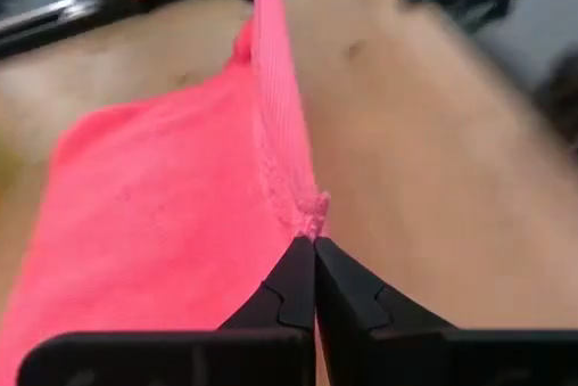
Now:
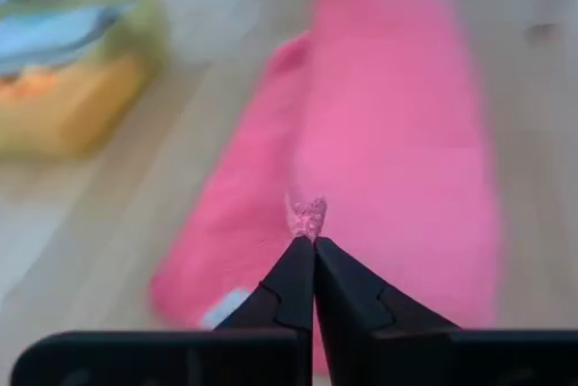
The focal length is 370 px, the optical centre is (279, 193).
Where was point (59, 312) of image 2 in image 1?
out of view
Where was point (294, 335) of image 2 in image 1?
on the gripper
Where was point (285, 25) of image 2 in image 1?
[134, 98]
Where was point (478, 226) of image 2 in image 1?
hidden
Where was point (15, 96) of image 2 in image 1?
out of view
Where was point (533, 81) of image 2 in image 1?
[357, 100]
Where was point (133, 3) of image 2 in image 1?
out of view
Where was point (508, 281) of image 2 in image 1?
hidden
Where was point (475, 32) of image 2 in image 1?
[303, 65]
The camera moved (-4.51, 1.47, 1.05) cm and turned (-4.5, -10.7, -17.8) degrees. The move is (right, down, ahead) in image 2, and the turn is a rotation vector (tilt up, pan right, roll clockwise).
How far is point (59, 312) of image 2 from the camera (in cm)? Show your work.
Match in image 1: out of view, so can't triangulate
Depth ≈ 21.9 cm
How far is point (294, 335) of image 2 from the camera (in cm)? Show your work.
Match in image 1: it moves with the camera, so can't triangulate
Depth ≈ 3.6 cm
